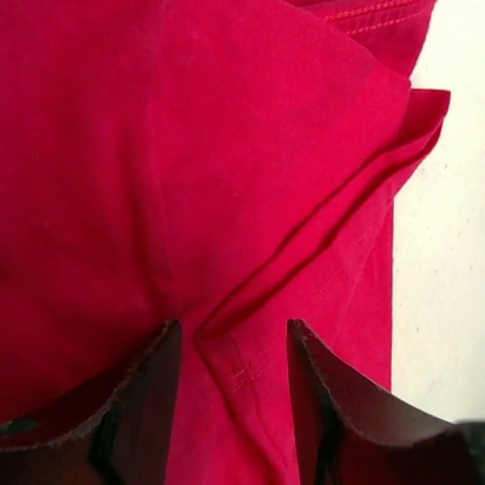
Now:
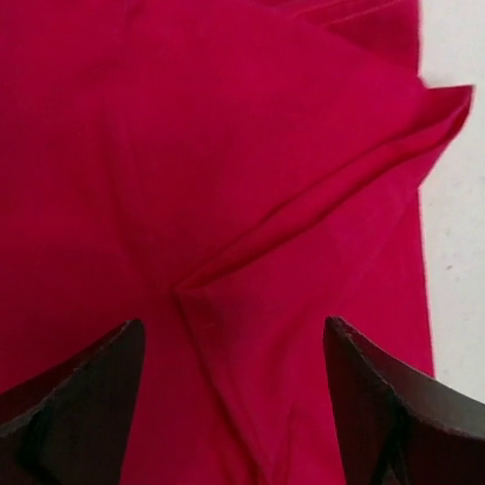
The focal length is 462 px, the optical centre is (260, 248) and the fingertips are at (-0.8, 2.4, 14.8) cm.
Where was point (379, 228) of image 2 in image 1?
[366, 239]
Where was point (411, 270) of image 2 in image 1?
[383, 271]
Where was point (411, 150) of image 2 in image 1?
[400, 160]
